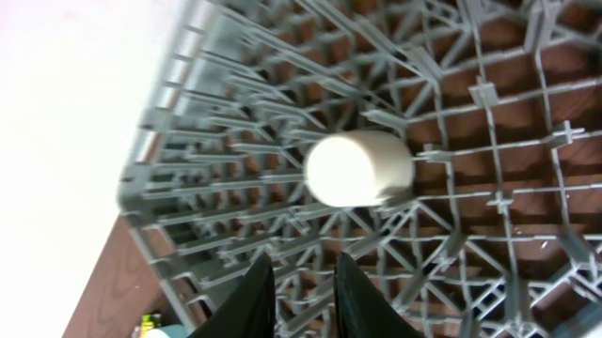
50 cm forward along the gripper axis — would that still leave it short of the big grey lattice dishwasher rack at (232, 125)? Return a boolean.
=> false
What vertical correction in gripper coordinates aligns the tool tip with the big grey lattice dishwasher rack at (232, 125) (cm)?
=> 5.3 down
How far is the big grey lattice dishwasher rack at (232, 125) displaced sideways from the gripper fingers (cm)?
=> 9.5 to the left
